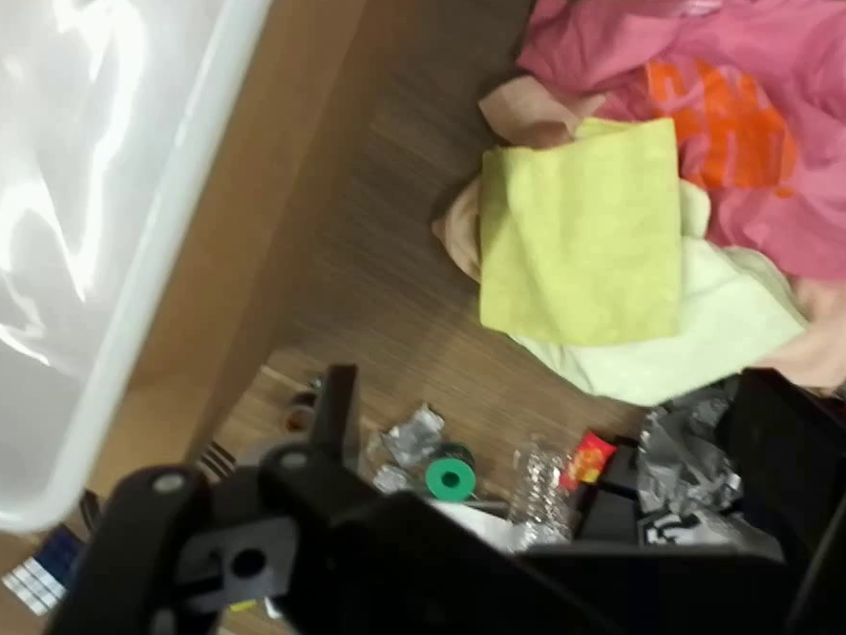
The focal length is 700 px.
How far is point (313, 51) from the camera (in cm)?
33.0
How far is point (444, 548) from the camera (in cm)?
8.6
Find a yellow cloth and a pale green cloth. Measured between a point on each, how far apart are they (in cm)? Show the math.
Yellow cloth: at (578, 208), depth ~ 54.3 cm
Pale green cloth: at (739, 321), depth ~ 55.2 cm
Gap across the image ~ 15.6 cm
Depth gap = 55.2 - 54.3 = 0.9 cm
Distance = sqrt(gap across the image**2 + depth gap**2) = sqrt(15.6**2 + 0.9**2) = 15.6 cm
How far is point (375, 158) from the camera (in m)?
0.618
